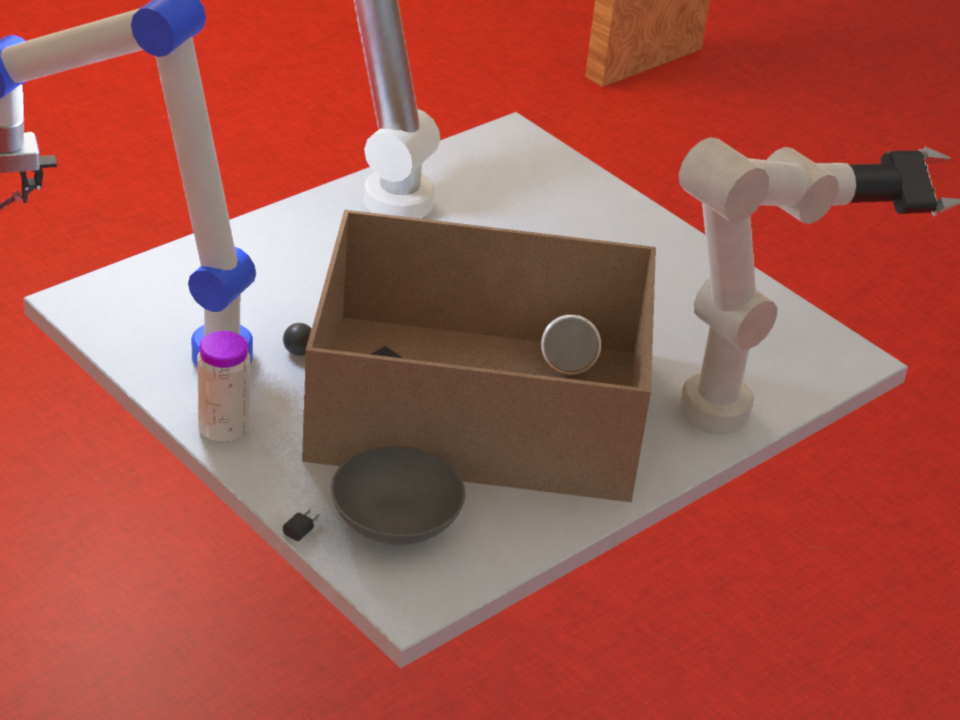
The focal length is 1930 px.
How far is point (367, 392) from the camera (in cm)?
224.7
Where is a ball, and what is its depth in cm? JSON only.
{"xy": [296, 338], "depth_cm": 245.6}
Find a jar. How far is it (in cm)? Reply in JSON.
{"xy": [571, 344], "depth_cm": 235.7}
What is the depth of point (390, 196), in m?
2.736
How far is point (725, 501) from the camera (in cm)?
347.6
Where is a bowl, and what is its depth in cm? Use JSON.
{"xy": [397, 494], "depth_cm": 228.2}
